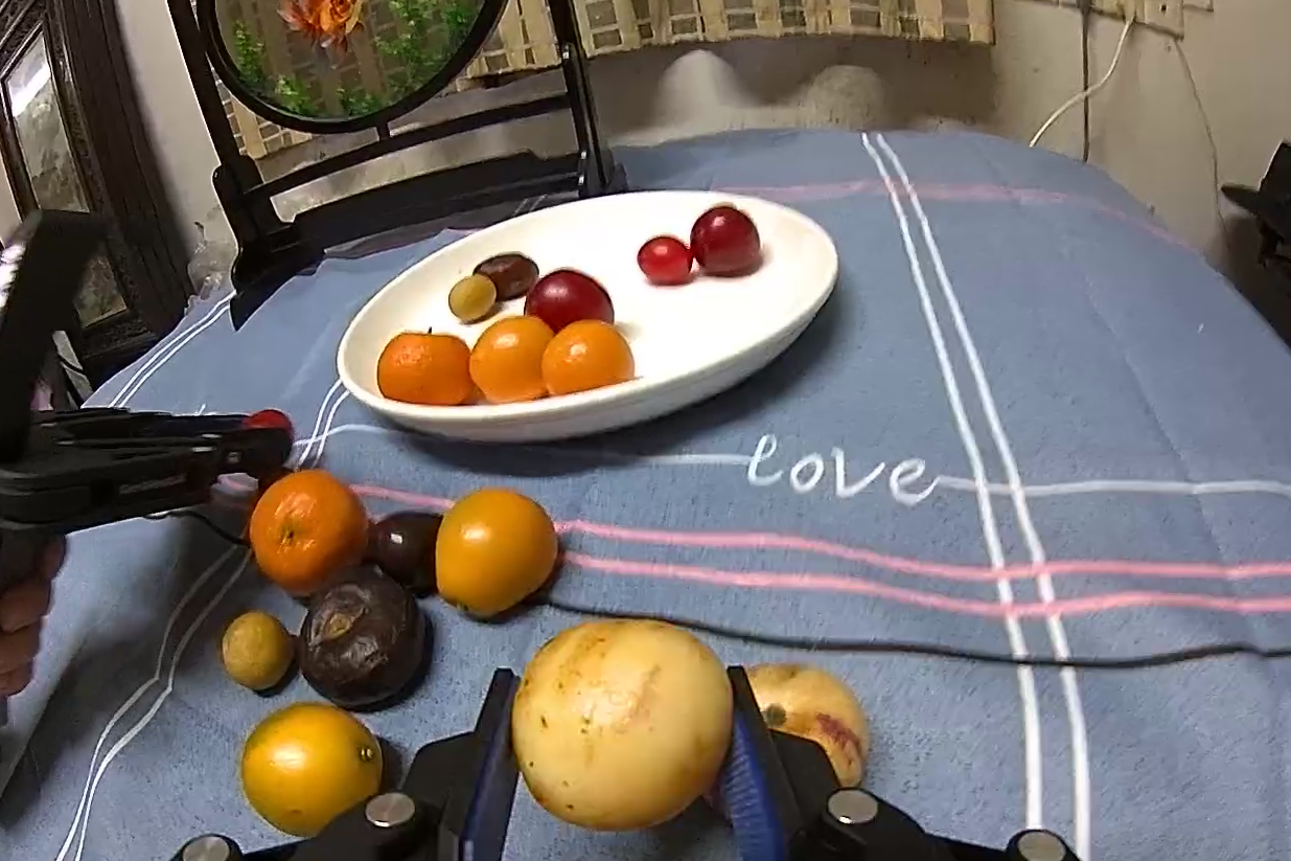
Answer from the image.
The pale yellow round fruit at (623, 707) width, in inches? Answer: 1.4 inches.
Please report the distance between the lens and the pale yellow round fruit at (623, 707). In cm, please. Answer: 9.2 centimeters.
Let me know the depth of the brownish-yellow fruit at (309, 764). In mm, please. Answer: 139 millimeters.
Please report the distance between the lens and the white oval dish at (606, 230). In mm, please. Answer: 383 millimeters.
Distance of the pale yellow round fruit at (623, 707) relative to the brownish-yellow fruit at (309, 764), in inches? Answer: 3.8 inches.
